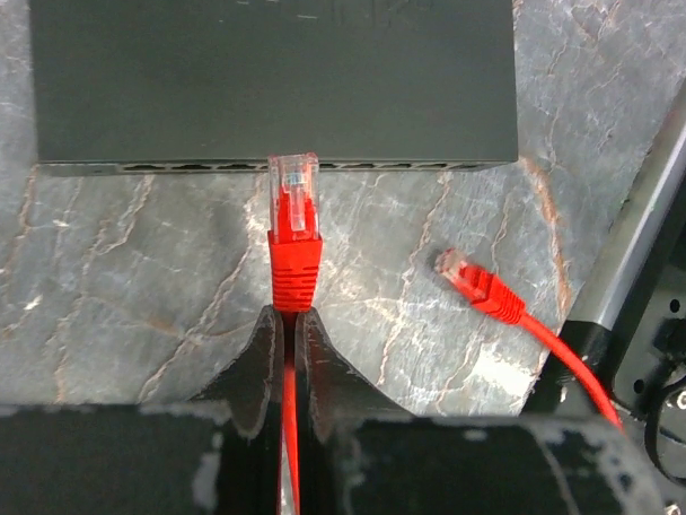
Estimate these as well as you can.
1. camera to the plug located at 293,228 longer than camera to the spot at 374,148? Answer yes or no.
no
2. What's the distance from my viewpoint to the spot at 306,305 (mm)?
approximately 135 mm
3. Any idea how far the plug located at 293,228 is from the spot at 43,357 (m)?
approximately 0.099 m
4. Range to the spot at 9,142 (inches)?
approximately 5.7 in
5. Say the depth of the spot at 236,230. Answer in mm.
approximately 172 mm
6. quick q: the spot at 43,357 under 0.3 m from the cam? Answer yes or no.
yes
